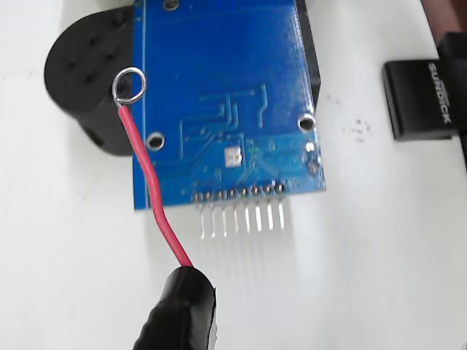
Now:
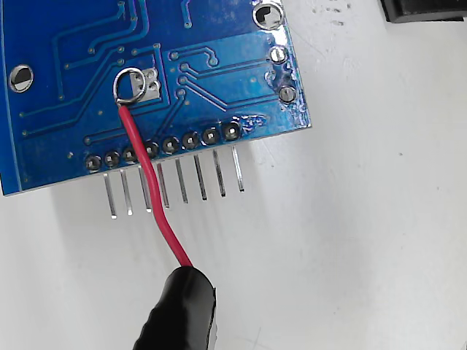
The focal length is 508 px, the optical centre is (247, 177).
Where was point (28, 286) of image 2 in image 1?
[113, 302]
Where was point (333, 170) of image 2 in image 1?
[347, 241]
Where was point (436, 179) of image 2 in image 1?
[421, 253]
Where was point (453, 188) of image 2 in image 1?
[434, 260]
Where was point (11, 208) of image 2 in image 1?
[110, 244]
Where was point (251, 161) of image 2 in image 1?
[290, 231]
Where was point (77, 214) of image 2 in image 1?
[162, 254]
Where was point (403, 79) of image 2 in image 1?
[401, 181]
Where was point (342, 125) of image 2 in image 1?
[355, 211]
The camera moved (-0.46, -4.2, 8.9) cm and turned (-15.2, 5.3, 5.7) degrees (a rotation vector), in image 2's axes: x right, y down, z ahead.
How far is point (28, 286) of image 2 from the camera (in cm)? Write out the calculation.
Same point in image 1: (113, 302)
Lens distortion: too large to triangulate
Depth ≈ 20.7 cm
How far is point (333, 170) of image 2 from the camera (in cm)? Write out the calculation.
Same point in image 1: (347, 241)
Lens distortion: small
Without the rotation = (347, 241) rotated by (15.2, -5.3, -5.7) degrees = (298, 98)
Disparity in y = 98 - 170 = -72 px
Pixels from centre = 98 - 177 = -79 px
Depth = (focal length * move down - pixels from centre * move ahead) / disparity = (508 * (-4.2) - (-79) * 8.9) / (-72) = (-2133.6 - (-703.1)) / (-72) = -1430.5 / (-72) = 19.9 cm
